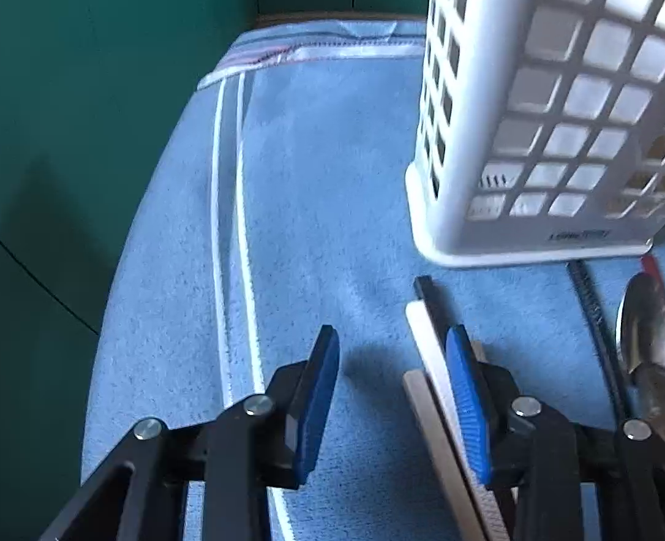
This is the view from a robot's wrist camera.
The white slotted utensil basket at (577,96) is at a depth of 8.0 cm.
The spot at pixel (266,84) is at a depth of 23.1 cm.
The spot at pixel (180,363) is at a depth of 13.8 cm.
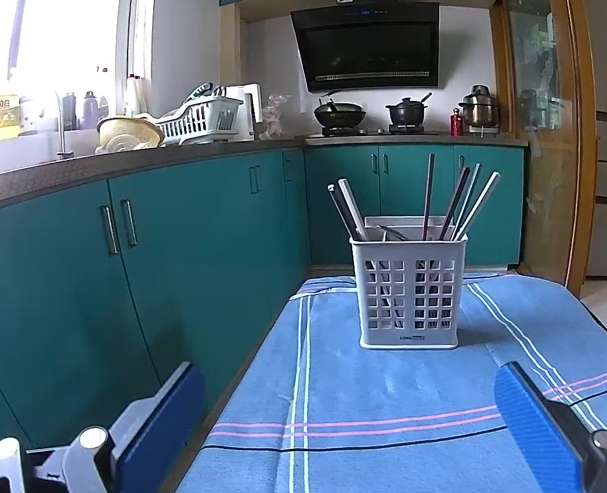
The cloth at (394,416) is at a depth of 34.0 cm.
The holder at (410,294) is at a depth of 43.8 cm.
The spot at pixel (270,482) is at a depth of 27.0 cm.
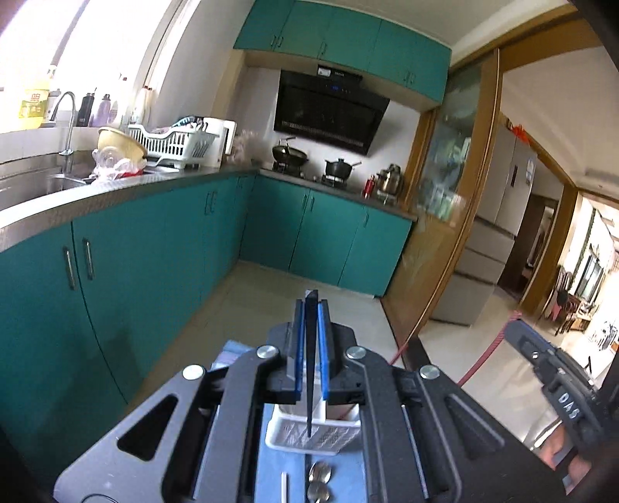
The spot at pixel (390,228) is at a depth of 179.4 cm.
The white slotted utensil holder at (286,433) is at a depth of 27.9 cm.
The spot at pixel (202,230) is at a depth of 103.7 cm.
